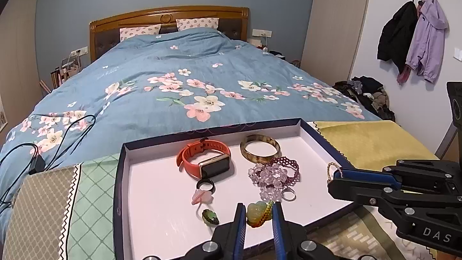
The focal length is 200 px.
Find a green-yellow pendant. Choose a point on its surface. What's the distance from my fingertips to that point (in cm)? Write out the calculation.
Where the fingertips would meet: pixel (257, 209), depth ~ 13.1 cm
Green-yellow pendant: pixel (257, 214), depth ~ 12.3 cm
Ahead = object depth - fingertip depth = 12.3 - 13.1 = -0.8 cm
Right of the fingertips ~ 0.0 cm
Down from the fingertips ~ 0.1 cm
Straight-line distance = sqrt(ahead**2 + right**2 + down**2) = sqrt((-0.8)**2 + 0.0**2 + 0.1**2) = 0.8 cm
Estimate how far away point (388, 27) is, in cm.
113.4
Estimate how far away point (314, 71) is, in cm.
233.8
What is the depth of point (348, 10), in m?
1.536
